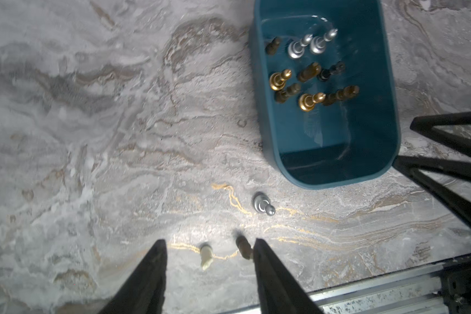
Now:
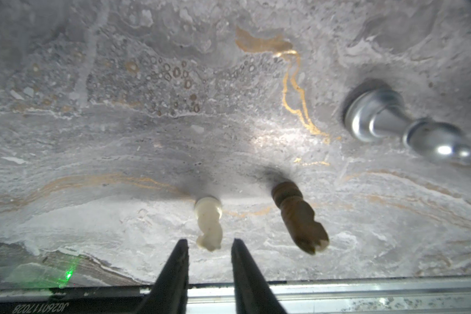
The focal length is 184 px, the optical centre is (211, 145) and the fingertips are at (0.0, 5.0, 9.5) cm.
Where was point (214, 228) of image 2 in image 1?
[208, 258]
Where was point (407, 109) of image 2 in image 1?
[274, 199]
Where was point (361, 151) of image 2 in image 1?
[265, 217]
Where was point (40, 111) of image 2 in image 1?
[142, 218]
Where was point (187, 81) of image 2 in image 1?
[197, 200]
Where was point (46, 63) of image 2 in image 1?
[149, 200]
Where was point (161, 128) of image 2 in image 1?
[188, 218]
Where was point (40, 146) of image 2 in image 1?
[138, 234]
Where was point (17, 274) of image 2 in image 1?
out of view
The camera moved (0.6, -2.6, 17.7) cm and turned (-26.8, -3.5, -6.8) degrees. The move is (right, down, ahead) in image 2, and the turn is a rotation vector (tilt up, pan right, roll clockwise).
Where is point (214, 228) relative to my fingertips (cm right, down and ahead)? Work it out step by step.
In image 1: (208, 258)
Lens distortion: small, but non-square pixels can throw off triangulation
Depth ~ 9.9 cm
Right of the camera ~ 0.1 cm
Down from the camera ~ 4.1 cm
Offset = (right, down, depth) - fingertips = (0.1, 4.1, 9.9) - (0.0, 5.0, 9.5) = (0.1, -0.9, 0.4) cm
Is that point where the fingertips would close? maybe
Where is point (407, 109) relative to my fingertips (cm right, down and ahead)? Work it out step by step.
In image 1: (274, 199)
Lens distortion: small
Without the rotation = (274, 199) rotated by (26.8, 3.5, 6.8) degrees = (283, 119)
Parallax in x = 283 - 407 = -124 px
Pixels from centre = 283 - 211 = 72 px
Depth = (focal length * move right - pixels from centre * move ahead) / parallax = (184 * 0.6 - 72 * 17.7) / (-124) = (110.4 - 1274.4) / (-124) = -1164 / (-124) = 9.4 cm
Right of the camera = (x - centre x) * depth / focal length = (407 - 211) * 9.4 / 184 = 10.0 cm
Down from the camera = (y - centre y) * depth / focal length = (109 - 145) * 9.4 / 184 = -1.8 cm
Offset = (right, down, depth) - fingertips = (10.0, -1.8, 9.4) - (0.0, 5.0, 9.5) = (10.0, -6.8, -0.1) cm
Is that point where the fingertips would close? no
